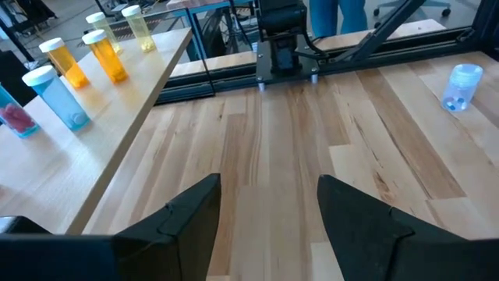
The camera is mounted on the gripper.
Which side of the fingers is the yellow bottle near x=96, y=40 on, and how far over?
A. 194 millimetres to the left
B. 194 millimetres to the right
Answer:
A. 194 millimetres to the left
how far left or right do the fingers have to go to be in line with the white cap near x=44, y=73
A. 199 millimetres to the right
B. 199 millimetres to the left
Answer:
B. 199 millimetres to the left
The white cap near x=44, y=73: how far in front of the fingers, along the direction the hand points?
A. 90 millimetres
B. 138 millimetres
Answer:
B. 138 millimetres
From the hand camera, give the yellow bottle near x=96, y=40's vertical offset from the gripper centerline.
A. 68 millimetres down
B. 68 millimetres up
Answer:
B. 68 millimetres up
